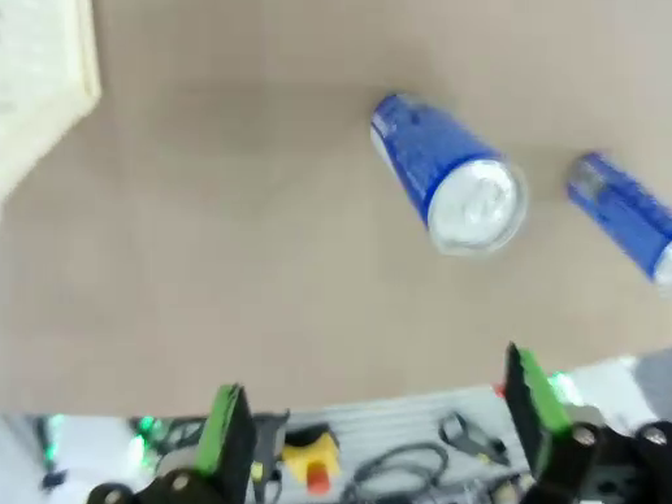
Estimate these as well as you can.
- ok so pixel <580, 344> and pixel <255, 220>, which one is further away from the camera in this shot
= pixel <580, 344>
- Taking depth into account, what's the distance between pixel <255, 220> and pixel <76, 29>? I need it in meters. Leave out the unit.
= 0.190
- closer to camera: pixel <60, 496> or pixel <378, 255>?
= pixel <378, 255>
